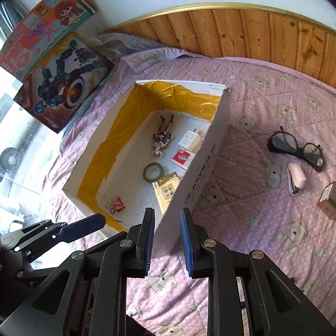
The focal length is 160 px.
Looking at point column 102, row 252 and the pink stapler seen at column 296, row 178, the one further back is the pink stapler seen at column 296, row 178.
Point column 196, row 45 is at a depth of 48.5cm.
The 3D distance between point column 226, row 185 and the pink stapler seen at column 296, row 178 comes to 13.9cm.
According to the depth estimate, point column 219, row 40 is 41.5cm from the camera.
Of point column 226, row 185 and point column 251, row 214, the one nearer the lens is point column 251, row 214.
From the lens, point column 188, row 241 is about 8.5cm away.
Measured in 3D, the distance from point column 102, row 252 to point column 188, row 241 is 4.9cm.
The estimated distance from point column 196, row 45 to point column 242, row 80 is 26.3cm.
